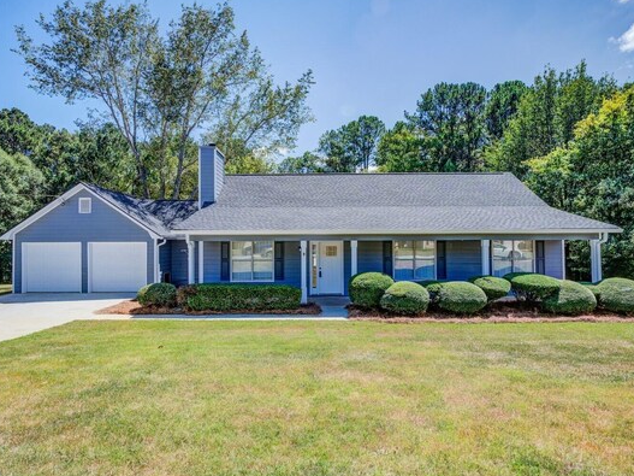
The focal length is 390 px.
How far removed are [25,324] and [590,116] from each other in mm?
26078

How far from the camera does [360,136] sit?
42444 mm

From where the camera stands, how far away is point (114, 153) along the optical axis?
2880 centimetres

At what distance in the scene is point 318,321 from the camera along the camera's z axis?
10.2 metres

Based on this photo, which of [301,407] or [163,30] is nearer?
[301,407]

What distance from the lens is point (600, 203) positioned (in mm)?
18443

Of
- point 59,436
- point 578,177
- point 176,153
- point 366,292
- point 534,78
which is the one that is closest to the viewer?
point 59,436

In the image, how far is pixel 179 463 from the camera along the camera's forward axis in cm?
333

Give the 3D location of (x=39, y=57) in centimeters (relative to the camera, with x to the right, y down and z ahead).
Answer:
(-1563, -1014, 2159)

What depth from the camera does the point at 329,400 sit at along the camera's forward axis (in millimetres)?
4717

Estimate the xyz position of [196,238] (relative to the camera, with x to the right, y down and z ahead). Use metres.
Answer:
(-4.02, 0.01, 12.89)

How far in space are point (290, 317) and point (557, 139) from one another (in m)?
23.5

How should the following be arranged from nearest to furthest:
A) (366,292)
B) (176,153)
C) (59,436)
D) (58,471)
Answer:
(58,471) < (59,436) < (366,292) < (176,153)

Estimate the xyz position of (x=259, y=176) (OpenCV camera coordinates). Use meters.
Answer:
(-2.70, -2.85, 18.07)

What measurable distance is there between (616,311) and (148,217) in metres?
17.4

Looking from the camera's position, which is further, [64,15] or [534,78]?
[534,78]

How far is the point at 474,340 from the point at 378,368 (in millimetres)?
3068

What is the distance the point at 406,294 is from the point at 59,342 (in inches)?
320

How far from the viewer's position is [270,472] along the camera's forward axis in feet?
10.5

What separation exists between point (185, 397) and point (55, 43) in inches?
976

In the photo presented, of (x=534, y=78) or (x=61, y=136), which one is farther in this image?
(x=61, y=136)

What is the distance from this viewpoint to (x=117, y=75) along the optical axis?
23135mm

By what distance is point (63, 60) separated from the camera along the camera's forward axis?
21.8 metres
